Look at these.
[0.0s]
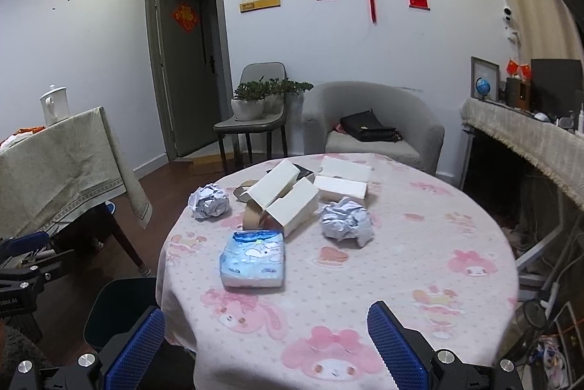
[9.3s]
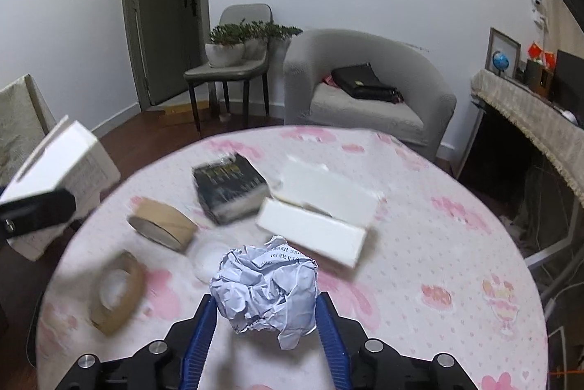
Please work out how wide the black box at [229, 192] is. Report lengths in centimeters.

5.9 cm

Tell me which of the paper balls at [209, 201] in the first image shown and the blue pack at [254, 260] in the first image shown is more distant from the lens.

The paper balls

